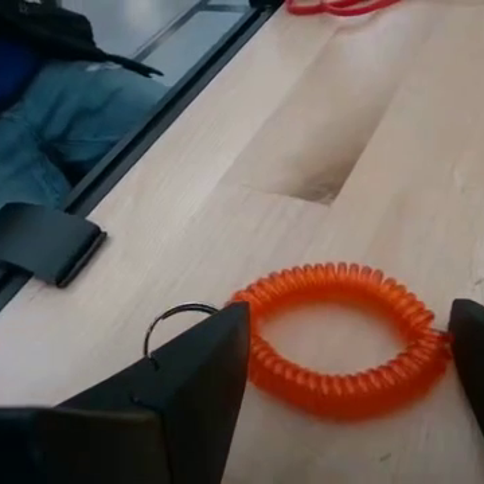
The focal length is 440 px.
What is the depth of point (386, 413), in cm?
9.3
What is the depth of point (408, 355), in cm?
9.7
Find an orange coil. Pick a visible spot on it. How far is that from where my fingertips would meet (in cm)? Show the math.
Where the fingertips would meet: pixel (349, 317), depth ≈ 10.9 cm
Orange coil: pixel (342, 397), depth ≈ 9.2 cm
Forward = object depth - fingertip depth = 9.2 - 10.9 = -1.7 cm
Right of the fingertips ≈ -0.3 cm
Down from the fingertips ≈ 1.4 cm
Straight-line distance = sqrt(forward^2 + right^2 + down^2) = sqrt((-1.7)^2 + (-0.3)^2 + 1.4^2) = 2.2 cm
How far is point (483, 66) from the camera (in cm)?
15.2
